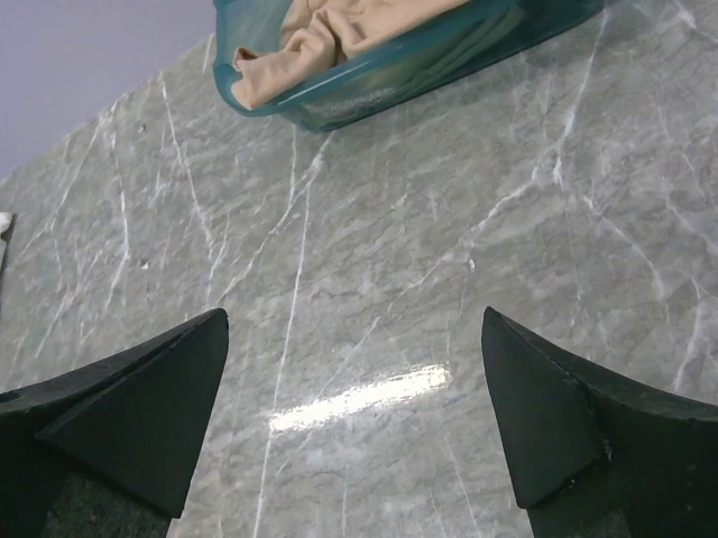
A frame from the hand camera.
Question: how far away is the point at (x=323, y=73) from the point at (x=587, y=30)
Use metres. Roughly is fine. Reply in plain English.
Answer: From the point at (x=587, y=30) to the point at (x=323, y=73) it is 0.21 metres.

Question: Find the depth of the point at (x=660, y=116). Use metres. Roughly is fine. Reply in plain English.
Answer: The distance from the camera to the point at (x=660, y=116) is 0.30 metres.

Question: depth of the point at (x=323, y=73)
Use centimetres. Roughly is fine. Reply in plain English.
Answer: Seen from the camera, the point at (x=323, y=73) lies at a depth of 33 centimetres.

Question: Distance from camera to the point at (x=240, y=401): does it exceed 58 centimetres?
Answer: No

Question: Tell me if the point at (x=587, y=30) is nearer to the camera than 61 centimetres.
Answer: Yes

